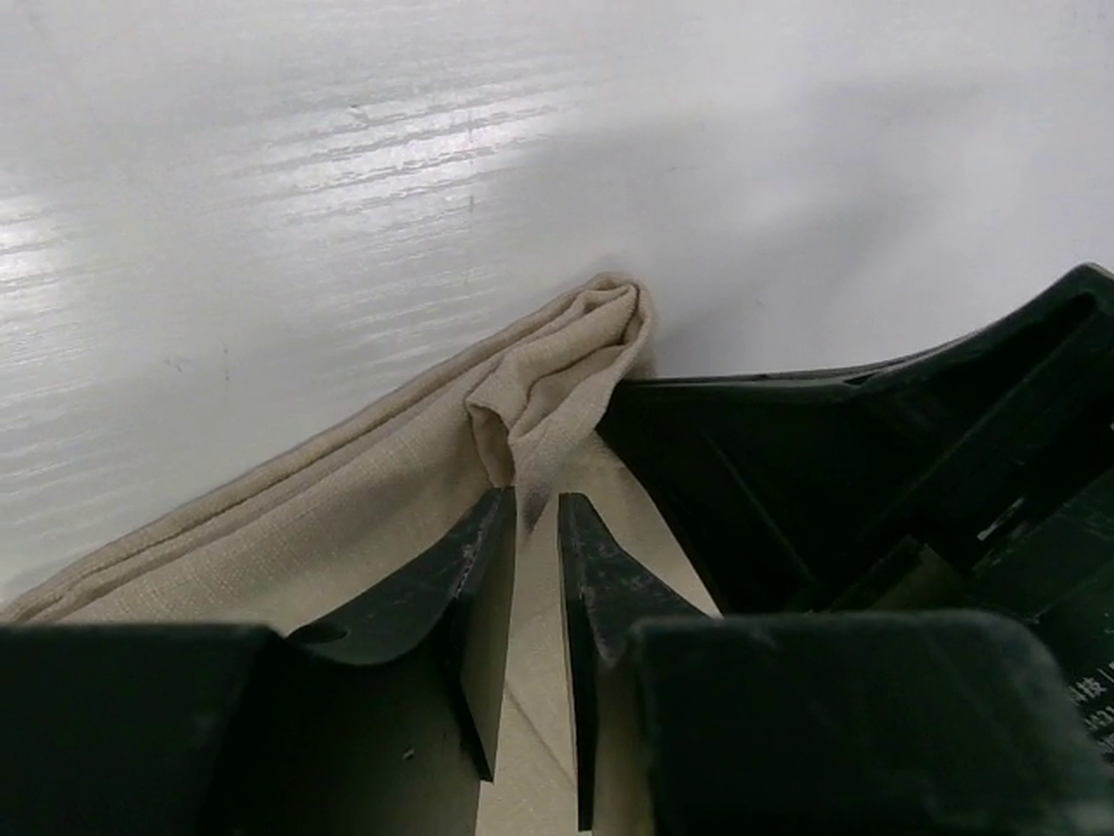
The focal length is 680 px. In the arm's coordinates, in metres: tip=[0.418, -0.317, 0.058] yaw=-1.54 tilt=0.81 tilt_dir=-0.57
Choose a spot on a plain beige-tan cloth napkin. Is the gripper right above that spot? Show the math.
Plain beige-tan cloth napkin: pixel (288, 540)
Where the gripper would land: (464, 457)
Error right in the image ≈ -0.046 m
Error up in the image ≈ -0.014 m
Image right, in the arm's axes = (cos(yaw), sin(yaw)) = (cos(-1.54), sin(-1.54)) = (0.031, -1.000)
Image up, in the arm's axes = (-sin(yaw), cos(yaw)) = (1.000, 0.031)
Move = error right · image right + error up · image up = -0.046 · (0.031, -1.000) + (-0.014) · (1.000, 0.031) = (-0.015, 0.046) m
Target = tip + move = (0.418, -0.317) + (-0.015, 0.046) = (0.403, -0.271) m
Length of the move = √((-0.015)² + 0.046²) = 0.048 m
Lined up (within 0.02 m)? 0.048 ≥ 0.02, so no
